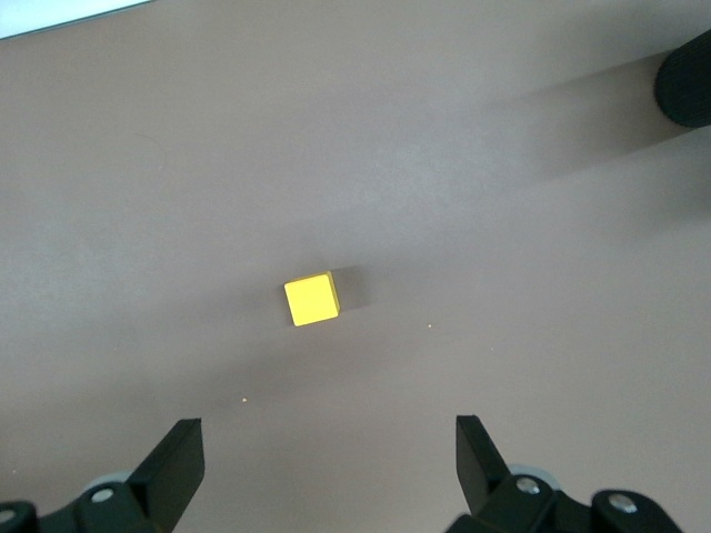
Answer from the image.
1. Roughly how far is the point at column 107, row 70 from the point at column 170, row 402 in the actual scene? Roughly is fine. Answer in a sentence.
It's about 16 inches.
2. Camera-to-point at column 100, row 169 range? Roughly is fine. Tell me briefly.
Approximately 20 inches.
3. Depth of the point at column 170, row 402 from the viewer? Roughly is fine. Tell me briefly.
Roughly 21 inches.
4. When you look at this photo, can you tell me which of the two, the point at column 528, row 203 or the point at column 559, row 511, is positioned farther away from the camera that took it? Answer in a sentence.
The point at column 528, row 203 is farther.
